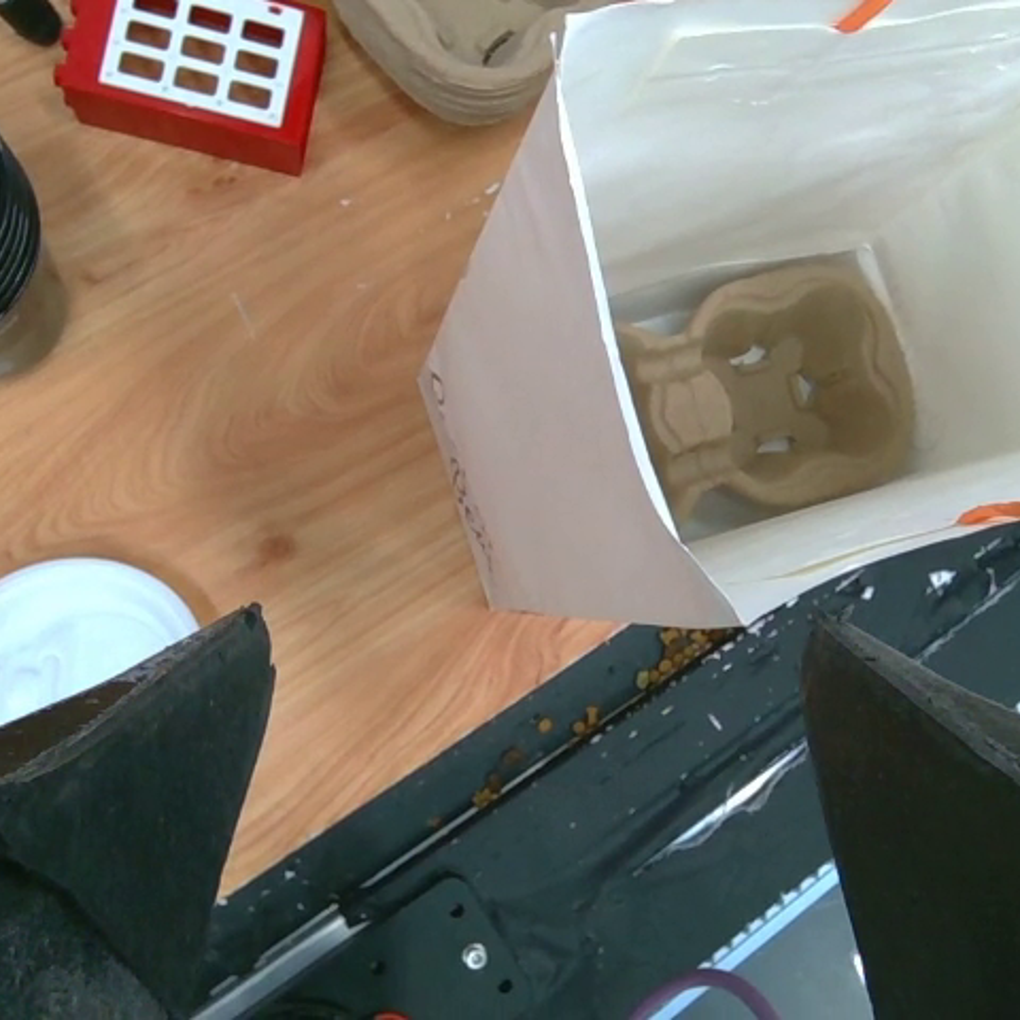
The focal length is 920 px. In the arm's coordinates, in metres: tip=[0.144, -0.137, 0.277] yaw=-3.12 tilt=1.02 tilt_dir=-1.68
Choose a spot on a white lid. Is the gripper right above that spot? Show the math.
White lid: at (73, 617)
Going straight down, the gripper lands at: (407, 621)
Gap right in the picture ≈ -0.132 m
Gap up in the picture ≈ 0.000 m
Picture right, in the arm's axes = (cos(yaw), sin(yaw)) = (cos(-3.12), sin(-3.12)) = (-1.000, -0.022)
Picture up, in the arm's axes = (-sin(yaw), cos(yaw)) = (0.022, -1.000)
Move = gap right × picture right + gap up × picture up = -0.132 × (-1.000, -0.022) + 0.000 × (0.022, -1.000) = (0.132, 0.003) m
New position = tip + move = (0.144, -0.137) + (0.132, 0.003) = (0.276, -0.134) m
Length of the move = √(0.132² + 0.003²) = 0.132 m
Lined up (within 0.02 m)? 0.132 ≥ 0.02, so no
